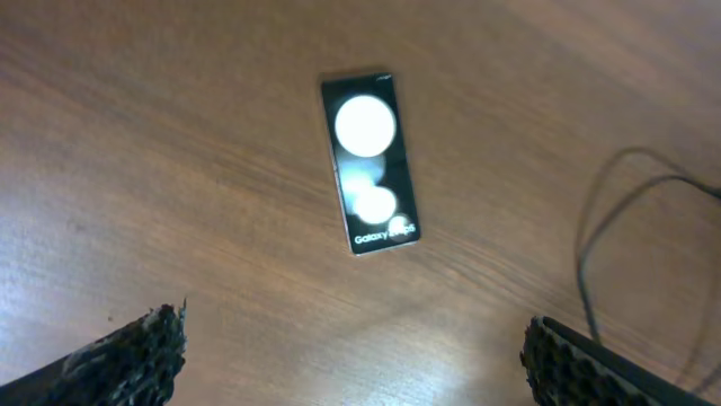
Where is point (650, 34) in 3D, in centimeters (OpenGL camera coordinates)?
(31.7, 18.5, -39.6)

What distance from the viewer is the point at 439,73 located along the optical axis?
0.358 metres

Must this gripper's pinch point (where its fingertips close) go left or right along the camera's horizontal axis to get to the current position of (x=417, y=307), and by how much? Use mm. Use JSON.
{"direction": "right", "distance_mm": 57}

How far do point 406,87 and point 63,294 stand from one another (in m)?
0.357

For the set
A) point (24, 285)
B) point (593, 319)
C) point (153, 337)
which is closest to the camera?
point (153, 337)

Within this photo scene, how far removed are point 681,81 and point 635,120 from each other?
0.072 meters

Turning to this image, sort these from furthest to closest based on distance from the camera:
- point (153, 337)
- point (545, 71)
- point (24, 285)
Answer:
point (545, 71), point (24, 285), point (153, 337)

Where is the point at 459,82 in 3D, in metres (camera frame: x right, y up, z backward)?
(0.097, 0.120, -0.362)

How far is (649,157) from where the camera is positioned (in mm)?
405

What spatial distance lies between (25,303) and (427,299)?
14.01 inches

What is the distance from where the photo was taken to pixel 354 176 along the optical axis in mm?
344

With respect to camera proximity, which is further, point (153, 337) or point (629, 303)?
point (629, 303)

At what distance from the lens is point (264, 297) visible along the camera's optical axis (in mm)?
340

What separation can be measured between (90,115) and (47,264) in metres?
0.131

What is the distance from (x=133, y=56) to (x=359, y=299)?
295mm

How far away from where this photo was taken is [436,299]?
0.370m

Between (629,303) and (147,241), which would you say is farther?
(629,303)

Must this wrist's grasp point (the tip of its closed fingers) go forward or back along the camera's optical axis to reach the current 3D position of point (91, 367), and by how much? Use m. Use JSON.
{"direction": "back", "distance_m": 0.030}

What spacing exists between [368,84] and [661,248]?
38.2cm

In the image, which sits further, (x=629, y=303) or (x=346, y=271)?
(x=629, y=303)

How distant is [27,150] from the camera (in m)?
0.300

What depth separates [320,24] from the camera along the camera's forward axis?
1.100ft

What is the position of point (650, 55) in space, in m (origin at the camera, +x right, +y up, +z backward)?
(0.318, 0.163, -0.397)

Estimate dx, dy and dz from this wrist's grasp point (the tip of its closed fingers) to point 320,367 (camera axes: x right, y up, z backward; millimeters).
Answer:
(-39, -124, -258)

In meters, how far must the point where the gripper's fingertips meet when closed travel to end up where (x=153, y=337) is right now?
0.048

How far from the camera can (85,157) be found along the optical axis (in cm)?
30.8

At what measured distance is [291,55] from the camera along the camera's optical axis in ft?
1.091
